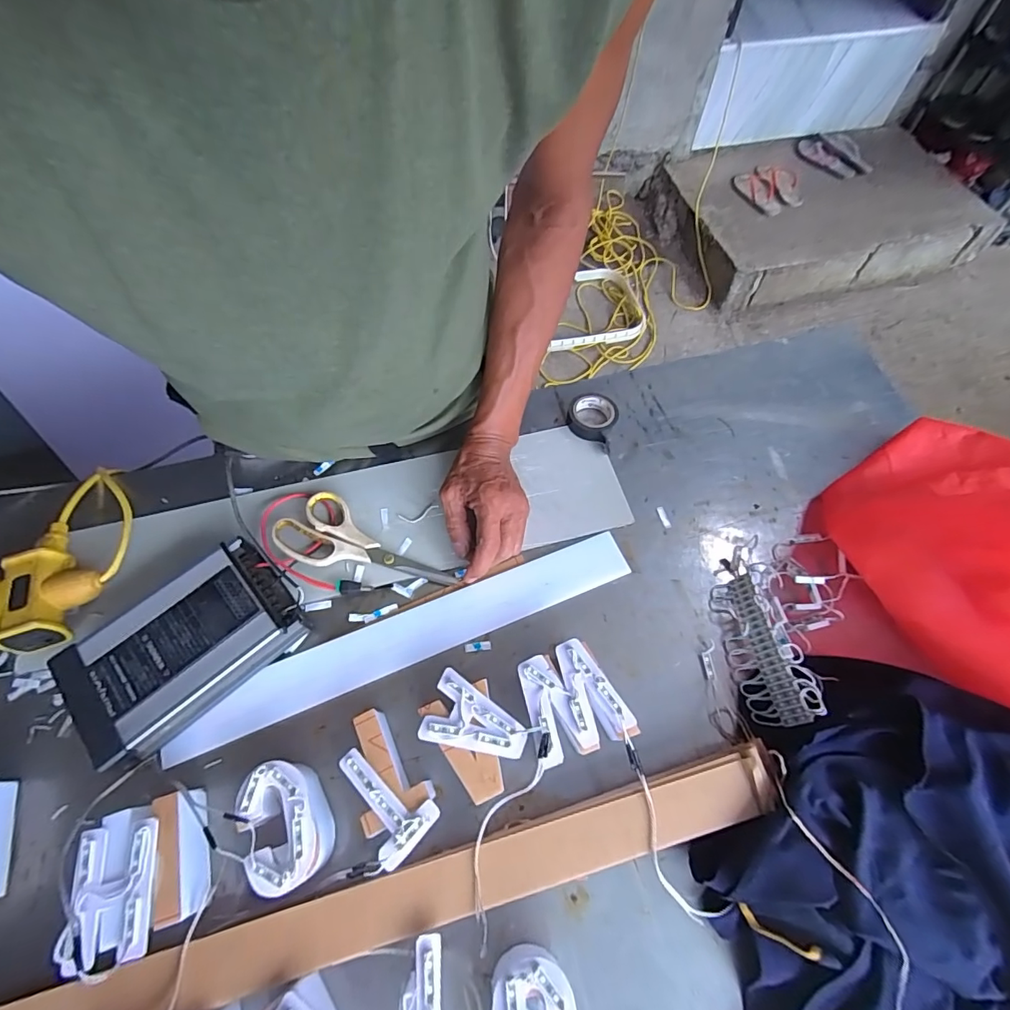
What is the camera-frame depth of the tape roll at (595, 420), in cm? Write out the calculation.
Edges: (566, 417), (618, 417)
Physical size across the line of sight ≈ 6.1 cm
Size in the image = 618 - 566 = 52 px
Focal length ≈ 490 px
Distance = focal length * physical size / size in the image = 490 * 6.1 / 52 = 57.5 cm
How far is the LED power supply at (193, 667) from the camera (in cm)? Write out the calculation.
Edges: (75, 731), (295, 588)
Physical size across the line of sight ≈ 23.8 cm
Size in the image = sqrt((295 - 75)^2 + (731 - 588)^2) = 262 px
Distance = focal length * physical size / size in the image = 490 * 23.8 / 262 = 44.5 cm
